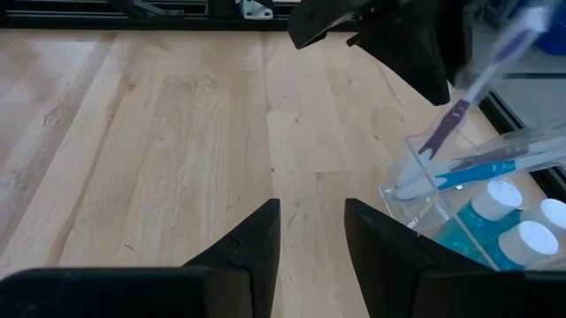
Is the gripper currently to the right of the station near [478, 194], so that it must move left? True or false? false
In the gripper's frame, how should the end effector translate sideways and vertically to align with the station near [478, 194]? 126 mm to the right and 37 mm down
